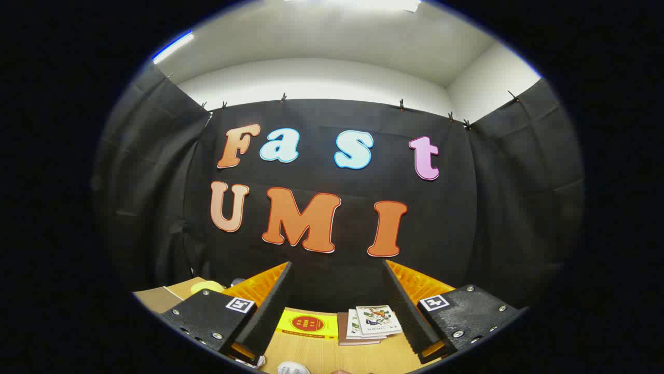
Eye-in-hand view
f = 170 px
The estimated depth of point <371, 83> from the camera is 105.7 cm.
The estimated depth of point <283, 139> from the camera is 82.4 cm.
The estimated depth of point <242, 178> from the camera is 80.4 cm.
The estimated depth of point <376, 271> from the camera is 69.1 cm.
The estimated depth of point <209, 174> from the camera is 83.0 cm.
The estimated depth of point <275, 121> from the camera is 85.6 cm.
